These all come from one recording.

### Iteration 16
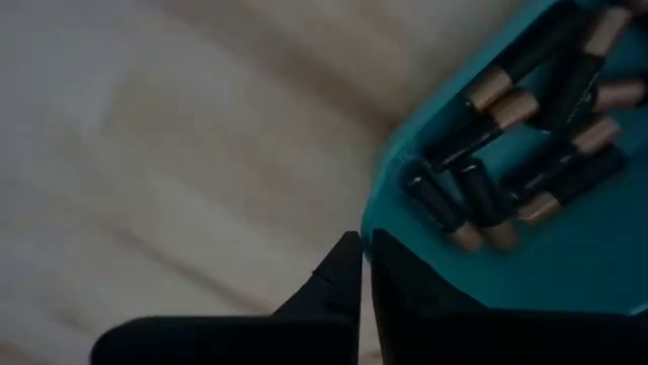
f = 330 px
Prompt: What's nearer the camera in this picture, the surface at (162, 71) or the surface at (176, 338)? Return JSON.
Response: {"result": "surface at (176, 338)"}

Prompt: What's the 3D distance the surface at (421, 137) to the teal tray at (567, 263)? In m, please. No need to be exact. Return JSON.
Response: {"result_m": 0.09}

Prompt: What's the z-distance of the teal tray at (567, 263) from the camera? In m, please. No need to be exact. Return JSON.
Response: {"result_m": 0.16}


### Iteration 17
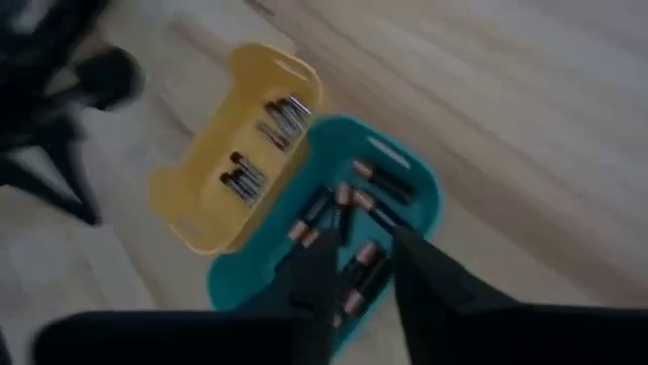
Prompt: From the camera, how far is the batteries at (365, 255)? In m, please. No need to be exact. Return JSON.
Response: {"result_m": 0.24}

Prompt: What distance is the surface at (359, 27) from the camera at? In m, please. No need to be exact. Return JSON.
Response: {"result_m": 0.29}

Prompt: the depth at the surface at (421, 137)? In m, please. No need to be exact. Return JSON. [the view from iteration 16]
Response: {"result_m": 0.15}

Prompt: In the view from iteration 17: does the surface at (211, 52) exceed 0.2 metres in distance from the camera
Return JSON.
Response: {"result": true}

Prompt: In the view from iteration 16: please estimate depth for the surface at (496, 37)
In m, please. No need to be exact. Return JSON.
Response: {"result_m": 0.14}

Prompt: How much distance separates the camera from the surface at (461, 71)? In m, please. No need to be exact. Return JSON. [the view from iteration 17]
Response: {"result_m": 0.25}

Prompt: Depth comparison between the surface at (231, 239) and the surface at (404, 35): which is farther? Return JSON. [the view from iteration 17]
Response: {"result": "surface at (404, 35)"}

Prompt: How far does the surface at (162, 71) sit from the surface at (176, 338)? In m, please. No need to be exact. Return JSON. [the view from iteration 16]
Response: {"result_m": 0.14}

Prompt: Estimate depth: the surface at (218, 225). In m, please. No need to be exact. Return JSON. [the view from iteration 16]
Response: {"result_m": 0.18}

